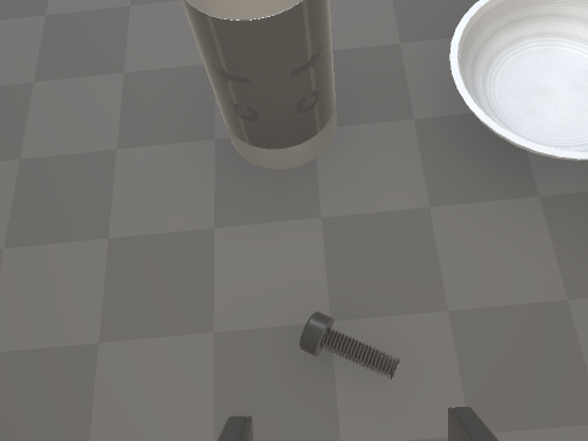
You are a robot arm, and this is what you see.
From the bowl seen at x=572, y=68 to the bottle seen at x=259, y=23 it is 5.9 inches.
From where the picture was taken, the spot at x=276, y=128 is about 8.6 inches away.
Depth-wise, of the bottle seen at x=259, y=23 and the spot at x=399, y=310, the nearer is the bottle seen at x=259, y=23.
The spot at x=273, y=408 sits 7.8 inches from the camera.
The range from the camera to the bolt seen at x=342, y=345 is 7.7 inches.
